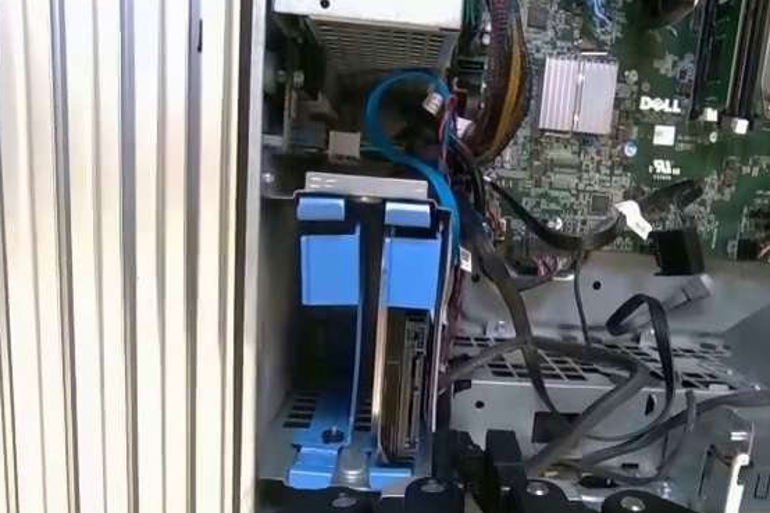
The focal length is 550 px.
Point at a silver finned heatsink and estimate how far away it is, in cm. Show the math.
Position in the image: (576, 93)
Endpoints: (574, 133), (582, 53)
Apparent span = √((582 − 574)² + (133 − 53)²) = 80 px
Actual span ≈ 4.7 cm
Depth = focal length × actual span ÷ apparent span = 550 × 4.7 ÷ 80 = 32.3 cm
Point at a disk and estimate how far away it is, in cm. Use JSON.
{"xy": [400, 387], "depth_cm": 21.7}
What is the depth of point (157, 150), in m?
0.343
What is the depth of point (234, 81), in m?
0.341
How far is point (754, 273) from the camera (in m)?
0.367
